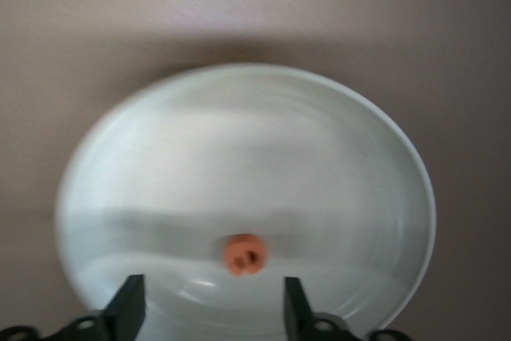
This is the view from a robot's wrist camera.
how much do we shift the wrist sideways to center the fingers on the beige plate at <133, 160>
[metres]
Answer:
left by 0.045 m
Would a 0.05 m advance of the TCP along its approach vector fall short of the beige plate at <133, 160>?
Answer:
no
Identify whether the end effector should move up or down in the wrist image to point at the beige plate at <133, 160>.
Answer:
up
